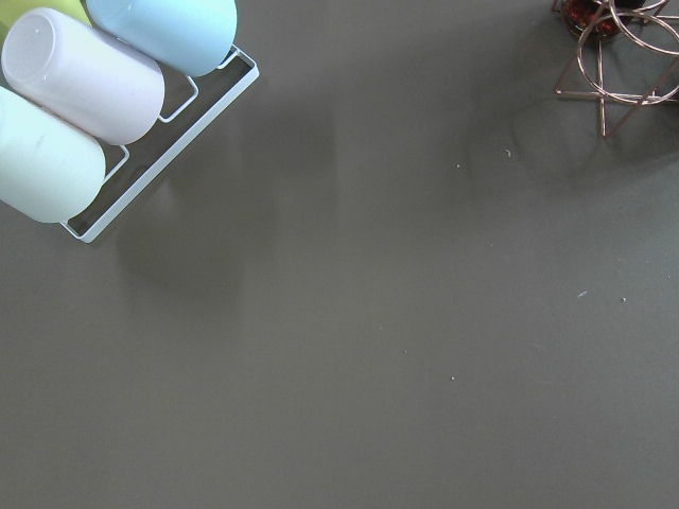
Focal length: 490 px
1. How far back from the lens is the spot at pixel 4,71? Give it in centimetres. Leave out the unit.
31.8
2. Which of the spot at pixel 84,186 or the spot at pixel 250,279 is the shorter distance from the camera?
spot at pixel 84,186
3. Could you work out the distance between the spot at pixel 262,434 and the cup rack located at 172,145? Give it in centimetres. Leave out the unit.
26.6
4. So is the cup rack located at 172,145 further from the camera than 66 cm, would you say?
no
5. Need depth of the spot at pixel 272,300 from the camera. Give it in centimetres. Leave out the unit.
41.8
